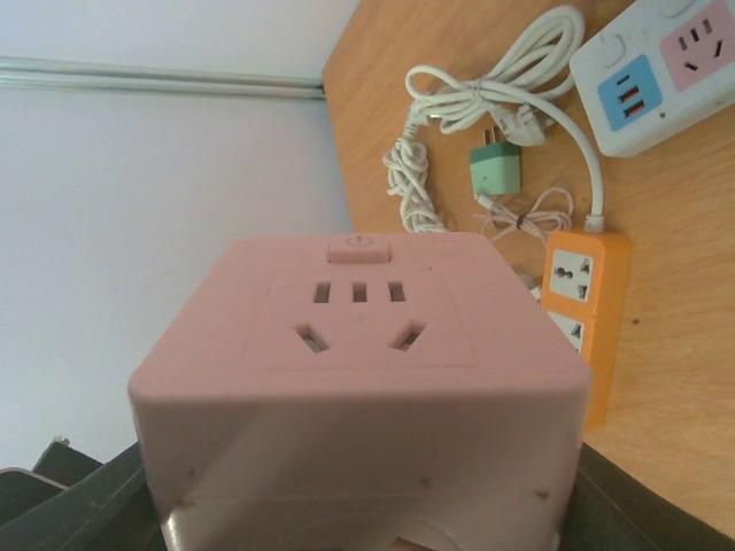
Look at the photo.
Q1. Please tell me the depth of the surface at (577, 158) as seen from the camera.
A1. 348 millimetres

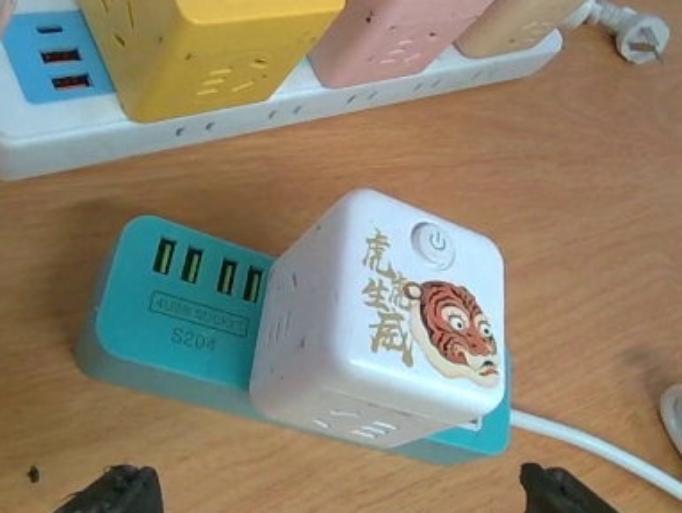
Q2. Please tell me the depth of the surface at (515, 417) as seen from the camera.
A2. 297 millimetres

